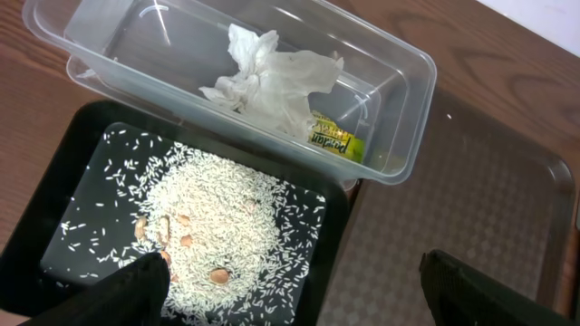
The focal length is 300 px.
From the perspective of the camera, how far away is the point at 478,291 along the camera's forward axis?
0.223ft

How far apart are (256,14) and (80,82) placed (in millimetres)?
196

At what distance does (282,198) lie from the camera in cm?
32.7

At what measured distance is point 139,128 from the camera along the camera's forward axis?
306 millimetres

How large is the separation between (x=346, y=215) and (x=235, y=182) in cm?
12.9

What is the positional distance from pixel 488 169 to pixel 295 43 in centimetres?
30.8

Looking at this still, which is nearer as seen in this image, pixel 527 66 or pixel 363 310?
pixel 363 310

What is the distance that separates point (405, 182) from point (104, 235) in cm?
33.6

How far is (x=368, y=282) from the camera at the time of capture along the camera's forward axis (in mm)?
333

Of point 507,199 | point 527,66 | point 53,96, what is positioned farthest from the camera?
point 527,66

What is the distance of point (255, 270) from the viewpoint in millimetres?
309

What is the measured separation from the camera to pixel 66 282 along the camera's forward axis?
10.70 inches

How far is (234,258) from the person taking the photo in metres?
0.306

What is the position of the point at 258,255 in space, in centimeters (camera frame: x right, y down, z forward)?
(-3.5, 9.8, 31.2)

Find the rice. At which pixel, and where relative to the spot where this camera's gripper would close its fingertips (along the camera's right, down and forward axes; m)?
(218, 217), offset (-0.076, 0.023, 0.213)

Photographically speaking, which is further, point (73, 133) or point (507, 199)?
point (507, 199)

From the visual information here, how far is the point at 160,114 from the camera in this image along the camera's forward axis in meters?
0.308

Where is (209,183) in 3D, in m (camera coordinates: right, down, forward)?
(-0.087, 0.021, 0.312)
